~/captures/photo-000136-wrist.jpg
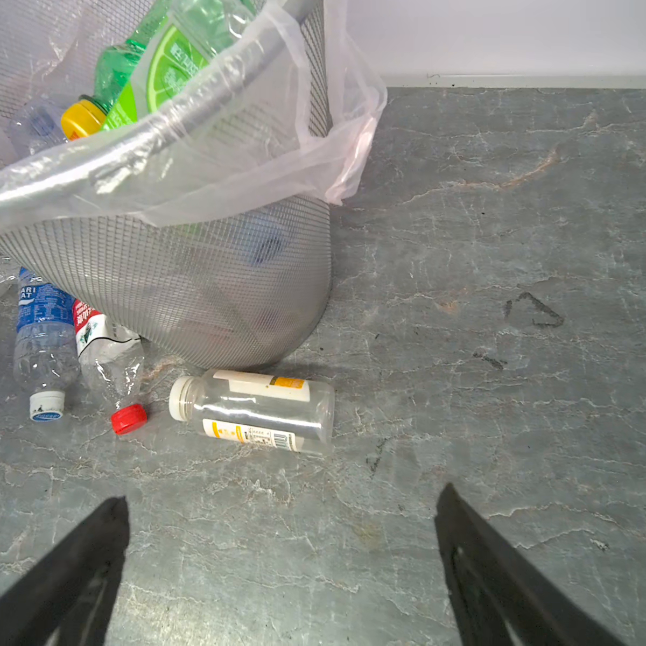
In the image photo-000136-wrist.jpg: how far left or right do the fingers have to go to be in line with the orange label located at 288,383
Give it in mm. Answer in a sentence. The lateral move that lines the hand up with the orange label located at 288,383 is 9 mm to the right.
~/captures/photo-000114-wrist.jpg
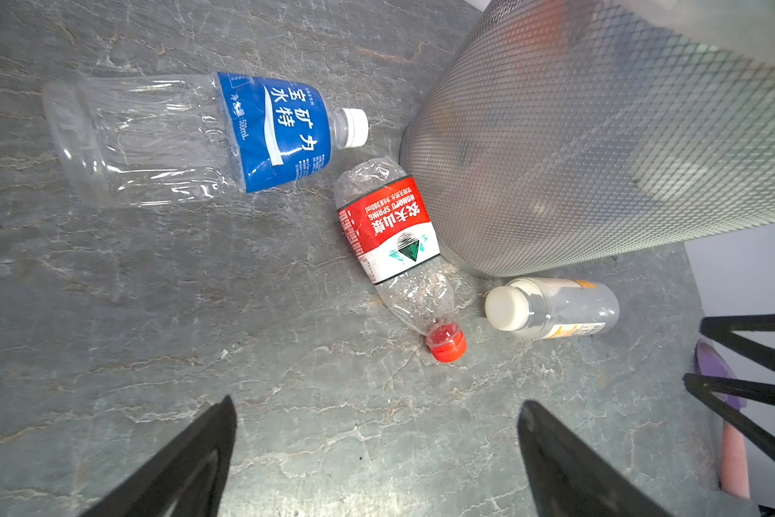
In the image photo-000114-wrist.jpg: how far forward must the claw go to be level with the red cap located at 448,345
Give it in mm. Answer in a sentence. Ignoring sideways offset, the red cap located at 448,345 is ahead of the fingertips along the gripper's axis by 127 mm.
